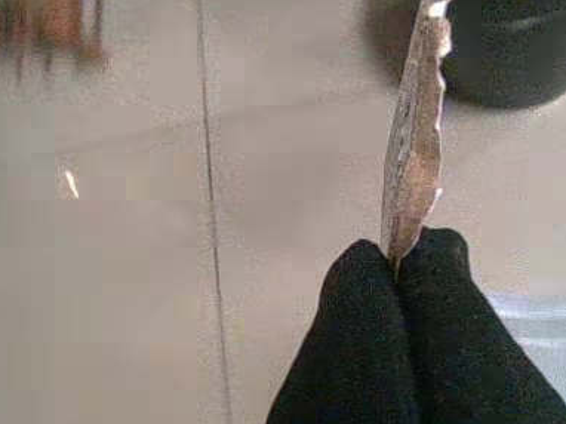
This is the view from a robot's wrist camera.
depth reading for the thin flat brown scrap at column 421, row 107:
91 millimetres
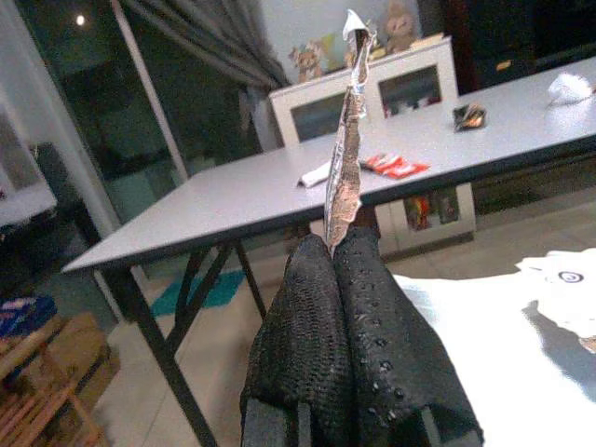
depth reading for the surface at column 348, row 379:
57 millimetres
